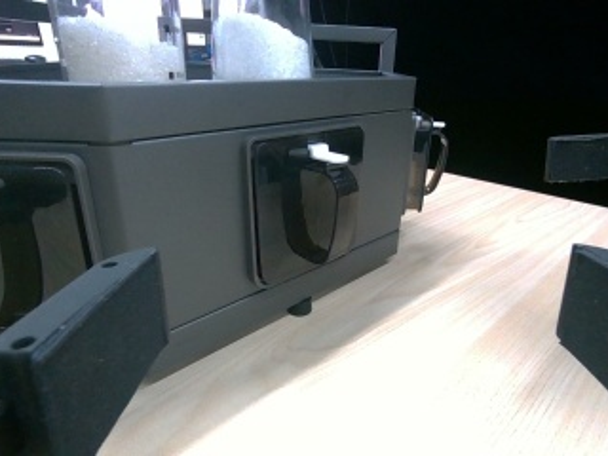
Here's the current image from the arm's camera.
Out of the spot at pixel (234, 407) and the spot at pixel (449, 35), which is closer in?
spot at pixel (234, 407)
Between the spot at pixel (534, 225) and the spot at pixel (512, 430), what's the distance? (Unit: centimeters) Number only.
30.9
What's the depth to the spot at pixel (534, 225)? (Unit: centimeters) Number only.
42.8
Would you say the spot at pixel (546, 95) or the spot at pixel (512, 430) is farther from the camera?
spot at pixel (546, 95)
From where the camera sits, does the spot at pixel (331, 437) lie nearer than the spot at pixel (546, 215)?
yes
